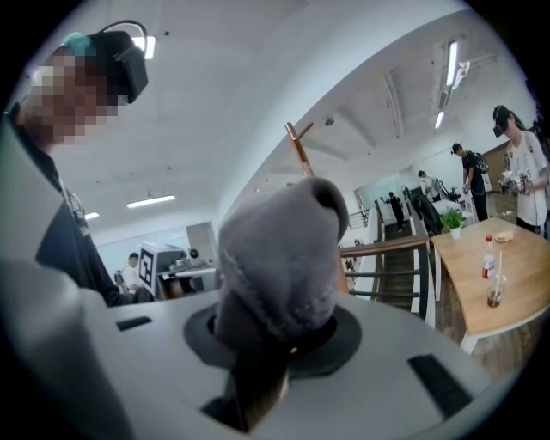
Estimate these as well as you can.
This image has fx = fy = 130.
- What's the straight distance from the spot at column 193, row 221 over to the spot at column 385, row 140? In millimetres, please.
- 8207 mm
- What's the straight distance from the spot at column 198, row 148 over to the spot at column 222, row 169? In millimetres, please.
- 797 mm
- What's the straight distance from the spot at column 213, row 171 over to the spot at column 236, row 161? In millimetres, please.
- 1912 mm
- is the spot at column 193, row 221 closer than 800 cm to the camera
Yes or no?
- Yes
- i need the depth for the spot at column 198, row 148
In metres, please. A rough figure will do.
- 2.65 m
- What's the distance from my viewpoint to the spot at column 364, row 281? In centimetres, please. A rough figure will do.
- 299 cm
